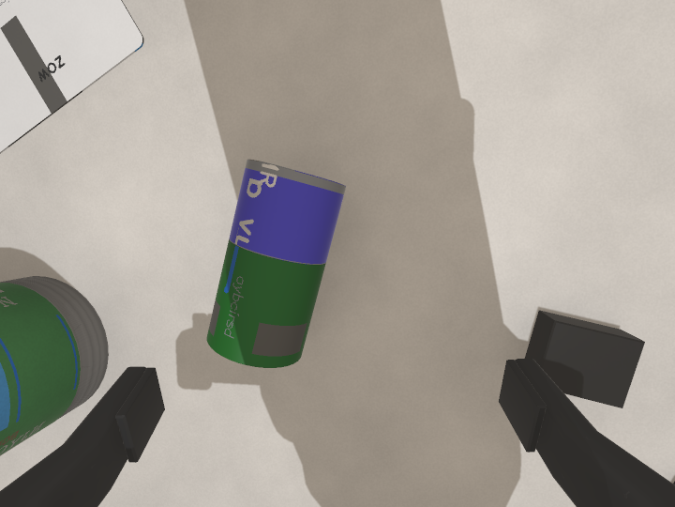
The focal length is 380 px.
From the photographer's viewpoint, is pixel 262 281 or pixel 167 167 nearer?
pixel 262 281

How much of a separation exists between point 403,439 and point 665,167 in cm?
13.1

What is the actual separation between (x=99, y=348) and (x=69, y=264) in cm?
3.7

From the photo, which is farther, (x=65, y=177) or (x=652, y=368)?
(x=65, y=177)

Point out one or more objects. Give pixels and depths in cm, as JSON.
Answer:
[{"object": "block", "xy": [585, 357], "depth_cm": 12.3}, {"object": "card", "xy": [56, 55], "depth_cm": 14.8}, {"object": "battery", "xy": [274, 265], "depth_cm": 11.3}]

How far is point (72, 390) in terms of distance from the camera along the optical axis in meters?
0.14

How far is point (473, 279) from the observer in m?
0.14

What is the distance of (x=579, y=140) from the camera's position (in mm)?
129

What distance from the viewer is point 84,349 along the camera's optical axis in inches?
5.83

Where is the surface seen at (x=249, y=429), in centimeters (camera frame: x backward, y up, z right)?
(-15.6, -7.1, -3.6)

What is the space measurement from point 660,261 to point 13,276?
24.8 centimetres

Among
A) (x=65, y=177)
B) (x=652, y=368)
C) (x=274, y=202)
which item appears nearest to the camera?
(x=274, y=202)

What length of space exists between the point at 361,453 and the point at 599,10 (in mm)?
176

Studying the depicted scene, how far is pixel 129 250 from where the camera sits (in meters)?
0.15

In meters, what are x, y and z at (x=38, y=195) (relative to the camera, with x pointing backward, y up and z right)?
(-0.157, 0.024, -0.122)

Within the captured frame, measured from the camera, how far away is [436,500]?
149 mm

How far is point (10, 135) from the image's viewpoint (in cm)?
15.5

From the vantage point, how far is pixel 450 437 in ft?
0.48
